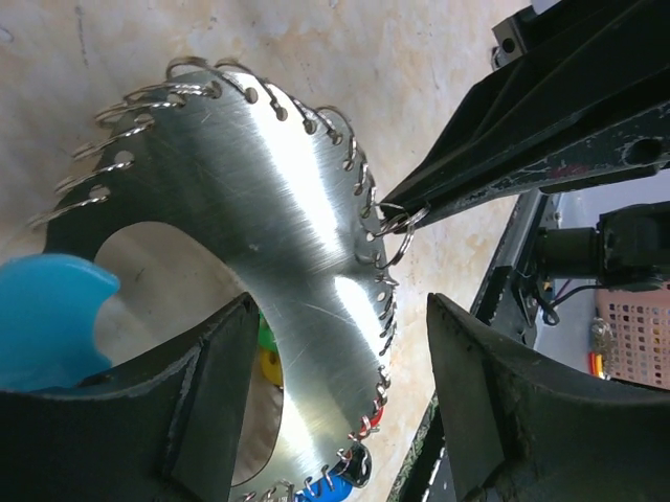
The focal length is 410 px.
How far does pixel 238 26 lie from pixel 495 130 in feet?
0.40

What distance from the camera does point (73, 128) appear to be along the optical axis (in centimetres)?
12.9

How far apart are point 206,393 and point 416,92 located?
0.885 ft

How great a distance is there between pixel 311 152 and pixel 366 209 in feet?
0.10

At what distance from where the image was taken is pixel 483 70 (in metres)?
0.41

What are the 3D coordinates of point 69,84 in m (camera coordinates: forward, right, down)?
(0.129, -0.086, -0.053)

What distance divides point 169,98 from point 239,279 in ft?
0.17

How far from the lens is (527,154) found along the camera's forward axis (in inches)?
5.19

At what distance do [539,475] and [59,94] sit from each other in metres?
0.16

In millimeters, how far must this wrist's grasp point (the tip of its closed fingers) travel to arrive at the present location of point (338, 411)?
45

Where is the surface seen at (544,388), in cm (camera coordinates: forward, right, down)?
(6.5, 3.3, 2.2)

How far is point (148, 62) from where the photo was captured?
0.486ft

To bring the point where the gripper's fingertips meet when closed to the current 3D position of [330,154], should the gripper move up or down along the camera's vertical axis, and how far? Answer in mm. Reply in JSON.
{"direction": "up", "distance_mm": 48}

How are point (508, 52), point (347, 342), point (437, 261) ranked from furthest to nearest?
1. point (437, 261)
2. point (508, 52)
3. point (347, 342)

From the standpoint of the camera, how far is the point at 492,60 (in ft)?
1.40

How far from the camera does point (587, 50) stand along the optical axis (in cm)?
11.7

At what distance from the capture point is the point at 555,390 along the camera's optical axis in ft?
0.21

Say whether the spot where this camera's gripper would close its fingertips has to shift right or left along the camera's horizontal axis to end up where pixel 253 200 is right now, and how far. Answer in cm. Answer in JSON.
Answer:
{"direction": "left", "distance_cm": 2.5}

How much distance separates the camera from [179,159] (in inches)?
3.98

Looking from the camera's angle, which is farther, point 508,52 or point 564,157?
point 508,52

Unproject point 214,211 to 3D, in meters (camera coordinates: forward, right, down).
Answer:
(0.110, -0.034, -0.011)

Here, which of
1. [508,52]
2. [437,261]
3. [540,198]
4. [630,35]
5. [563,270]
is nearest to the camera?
[630,35]

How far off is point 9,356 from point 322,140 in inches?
3.53

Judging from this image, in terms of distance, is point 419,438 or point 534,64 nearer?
point 534,64

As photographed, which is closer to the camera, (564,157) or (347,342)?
(564,157)

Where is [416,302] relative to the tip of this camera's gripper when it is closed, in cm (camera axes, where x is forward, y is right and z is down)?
(14.3, 5.3, 1.7)

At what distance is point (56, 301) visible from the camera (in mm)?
83
